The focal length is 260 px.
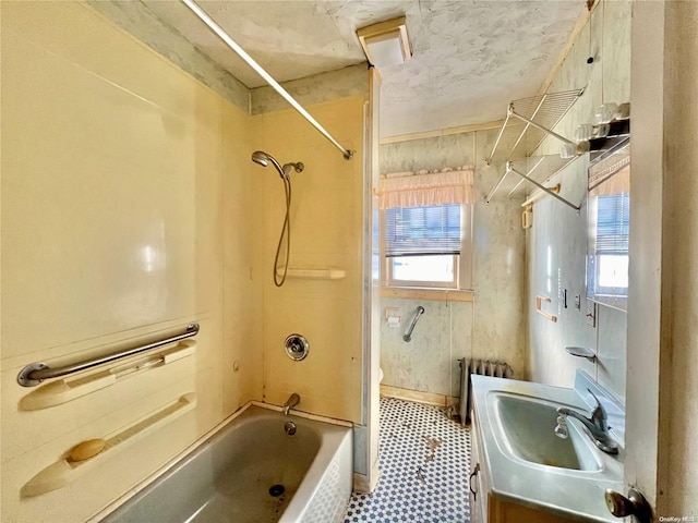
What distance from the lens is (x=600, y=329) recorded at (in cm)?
107

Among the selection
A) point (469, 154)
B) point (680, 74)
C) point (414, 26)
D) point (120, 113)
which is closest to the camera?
point (680, 74)

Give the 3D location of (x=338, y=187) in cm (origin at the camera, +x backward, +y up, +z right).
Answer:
(-158, 45, -6)

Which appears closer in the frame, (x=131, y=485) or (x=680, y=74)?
(x=680, y=74)

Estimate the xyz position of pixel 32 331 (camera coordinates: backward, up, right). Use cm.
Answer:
(-83, -22, -101)

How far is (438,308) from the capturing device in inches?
96.7

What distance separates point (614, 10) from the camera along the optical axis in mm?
990

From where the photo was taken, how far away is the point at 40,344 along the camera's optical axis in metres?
0.85

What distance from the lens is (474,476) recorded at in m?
1.16

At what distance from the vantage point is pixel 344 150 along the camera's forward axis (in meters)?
1.49

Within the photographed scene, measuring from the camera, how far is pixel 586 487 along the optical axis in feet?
2.46

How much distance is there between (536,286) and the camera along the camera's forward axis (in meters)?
1.94

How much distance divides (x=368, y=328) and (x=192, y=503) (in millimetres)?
1226

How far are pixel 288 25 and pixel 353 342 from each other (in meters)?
1.69

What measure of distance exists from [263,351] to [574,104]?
2265 mm

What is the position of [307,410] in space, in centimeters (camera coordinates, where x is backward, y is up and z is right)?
(-167, -95, -27)

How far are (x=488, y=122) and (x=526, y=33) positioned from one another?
1.01 metres

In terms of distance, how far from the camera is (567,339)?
4.55 feet

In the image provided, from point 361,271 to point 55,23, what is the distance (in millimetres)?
1515

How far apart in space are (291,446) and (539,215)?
2250mm

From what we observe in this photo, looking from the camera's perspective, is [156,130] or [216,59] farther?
[216,59]

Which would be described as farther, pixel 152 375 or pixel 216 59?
pixel 216 59

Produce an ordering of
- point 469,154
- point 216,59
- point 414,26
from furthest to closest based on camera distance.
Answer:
point 469,154 > point 216,59 > point 414,26
